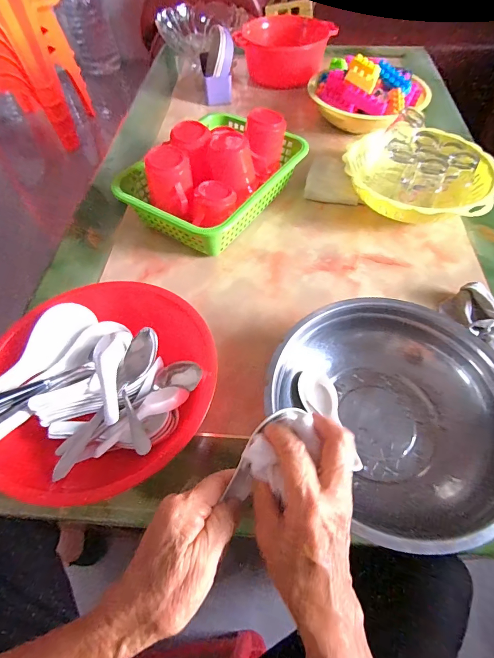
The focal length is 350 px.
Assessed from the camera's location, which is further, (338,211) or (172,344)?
(338,211)

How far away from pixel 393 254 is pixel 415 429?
0.291 metres

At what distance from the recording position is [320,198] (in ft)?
2.118

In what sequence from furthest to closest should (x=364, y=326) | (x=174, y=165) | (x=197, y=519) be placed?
(x=174, y=165) > (x=364, y=326) > (x=197, y=519)

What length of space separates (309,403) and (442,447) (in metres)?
0.152

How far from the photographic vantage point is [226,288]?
0.540m

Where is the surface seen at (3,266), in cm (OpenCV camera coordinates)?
(-115.8, -29.5, 167.5)

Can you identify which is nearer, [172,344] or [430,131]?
[172,344]

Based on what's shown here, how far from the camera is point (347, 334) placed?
1.455 ft

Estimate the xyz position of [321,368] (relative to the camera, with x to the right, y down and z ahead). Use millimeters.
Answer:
(93, 50, 441)

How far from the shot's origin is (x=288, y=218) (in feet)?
2.044

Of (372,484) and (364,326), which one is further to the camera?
(364,326)

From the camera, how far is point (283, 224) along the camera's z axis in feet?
2.019

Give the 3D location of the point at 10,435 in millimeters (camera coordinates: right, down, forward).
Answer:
(-236, 107, 352)

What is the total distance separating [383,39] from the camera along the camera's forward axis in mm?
1204

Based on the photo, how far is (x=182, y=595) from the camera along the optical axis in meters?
0.218

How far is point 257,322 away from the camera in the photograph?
50.6 centimetres

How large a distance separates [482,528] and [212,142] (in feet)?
1.911

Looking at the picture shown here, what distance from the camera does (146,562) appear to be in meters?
0.227

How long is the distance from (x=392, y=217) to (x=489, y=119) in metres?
0.907

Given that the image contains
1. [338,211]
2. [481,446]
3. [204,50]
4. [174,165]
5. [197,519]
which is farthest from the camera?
[204,50]

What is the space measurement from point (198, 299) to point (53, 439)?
0.257 metres

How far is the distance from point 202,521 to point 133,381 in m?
0.192
